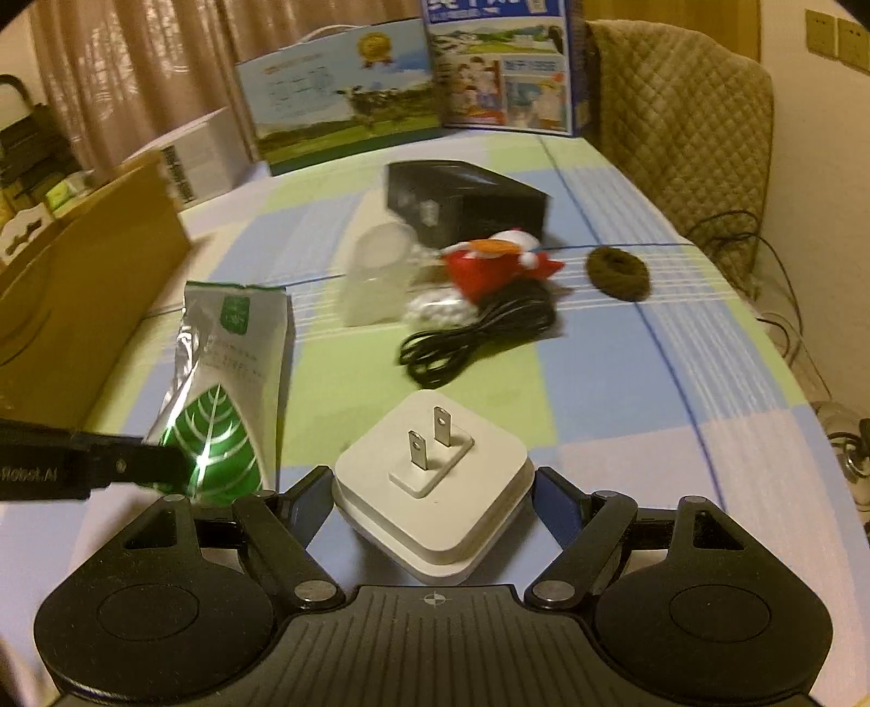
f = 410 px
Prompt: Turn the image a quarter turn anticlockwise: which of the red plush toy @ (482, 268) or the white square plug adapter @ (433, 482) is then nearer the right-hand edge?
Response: the white square plug adapter

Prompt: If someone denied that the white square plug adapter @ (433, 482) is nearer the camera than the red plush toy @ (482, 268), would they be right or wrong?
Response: wrong

